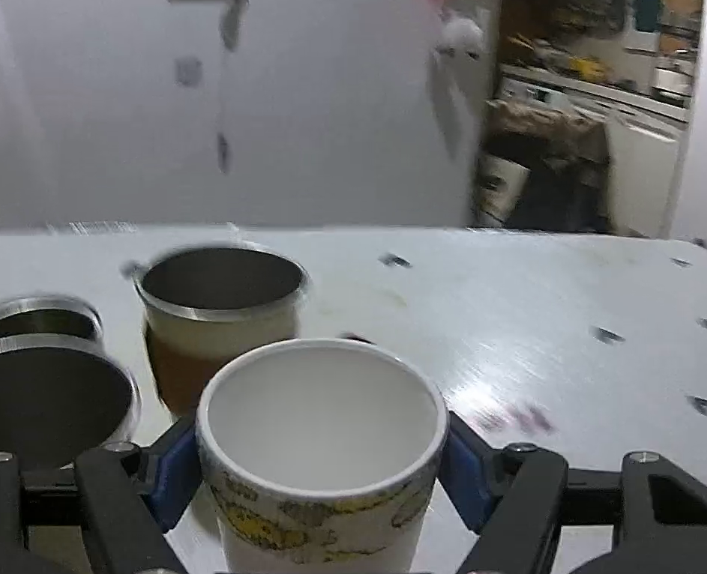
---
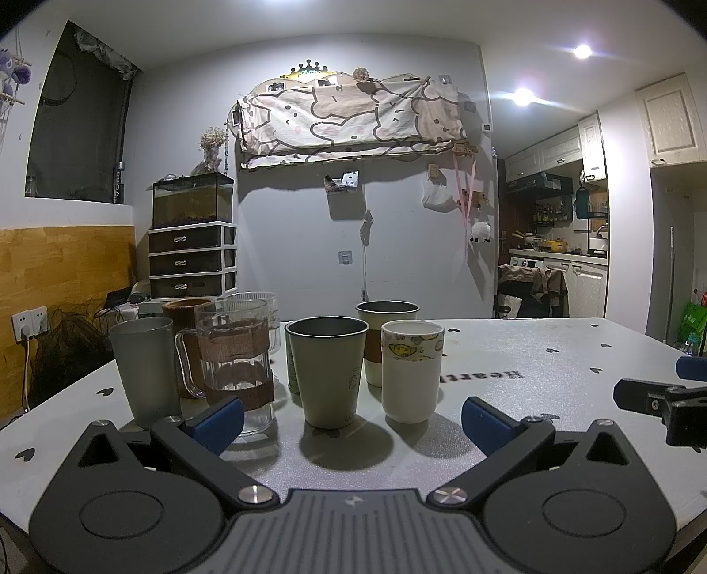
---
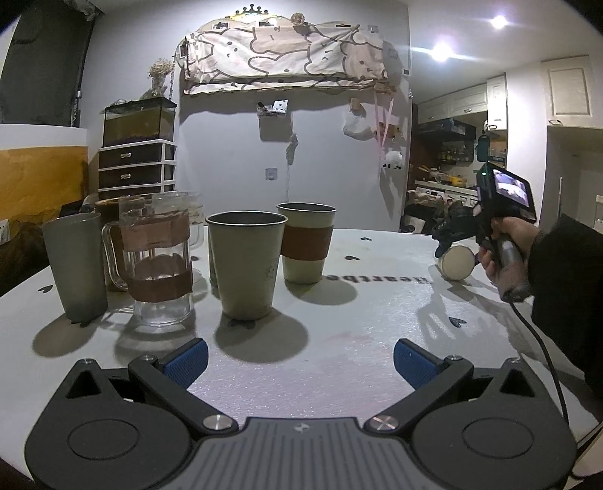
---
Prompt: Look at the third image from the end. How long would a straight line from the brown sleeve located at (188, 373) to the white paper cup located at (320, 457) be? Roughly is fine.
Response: 5 inches

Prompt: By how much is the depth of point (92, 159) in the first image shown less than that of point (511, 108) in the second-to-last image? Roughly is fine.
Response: 29 inches

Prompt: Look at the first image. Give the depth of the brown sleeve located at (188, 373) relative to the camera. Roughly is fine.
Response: 10 inches

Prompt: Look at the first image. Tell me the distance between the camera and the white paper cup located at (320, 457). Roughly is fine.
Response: 6 inches

